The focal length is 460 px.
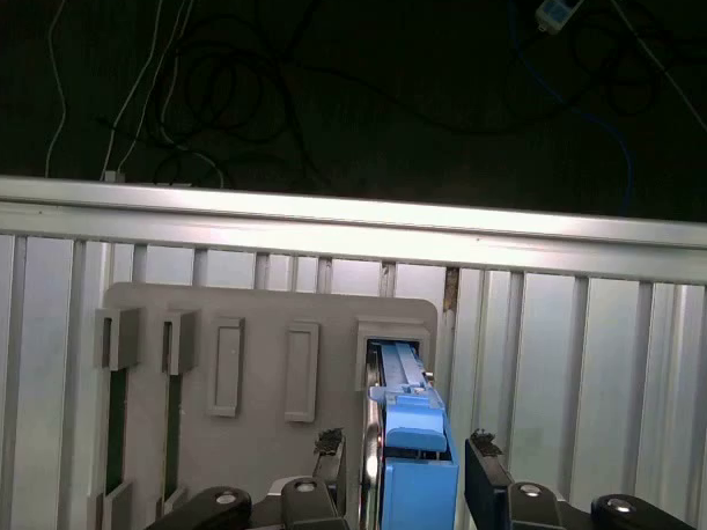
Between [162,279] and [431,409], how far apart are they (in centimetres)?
21.7

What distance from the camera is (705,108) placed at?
42.05 inches

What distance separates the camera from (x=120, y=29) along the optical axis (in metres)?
1.154

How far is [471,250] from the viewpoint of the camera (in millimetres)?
285

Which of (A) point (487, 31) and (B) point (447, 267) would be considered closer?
(B) point (447, 267)

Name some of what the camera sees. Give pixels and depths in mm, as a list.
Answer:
- grey holder [267,332]: 281 mm
- disk [372,447]: 138 mm
- bench [567,367]: 282 mm

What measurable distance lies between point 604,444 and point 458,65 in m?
1.005

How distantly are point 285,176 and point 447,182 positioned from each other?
393 mm

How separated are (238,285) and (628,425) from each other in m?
0.259

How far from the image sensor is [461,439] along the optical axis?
0.285 m

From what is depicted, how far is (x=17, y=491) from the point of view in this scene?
11.75 inches

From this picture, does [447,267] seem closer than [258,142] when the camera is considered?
Yes

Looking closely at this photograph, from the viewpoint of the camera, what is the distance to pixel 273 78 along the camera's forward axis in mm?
1118

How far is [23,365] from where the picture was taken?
29.6 cm

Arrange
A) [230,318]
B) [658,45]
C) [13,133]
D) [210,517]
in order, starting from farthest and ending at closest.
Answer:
[13,133] > [658,45] > [230,318] > [210,517]

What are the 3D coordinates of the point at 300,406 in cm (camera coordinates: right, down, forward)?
(-3.2, 8.4, 27.2)

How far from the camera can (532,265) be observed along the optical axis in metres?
0.283

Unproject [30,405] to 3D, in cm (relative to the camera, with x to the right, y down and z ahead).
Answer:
(-21.0, 9.2, 29.7)
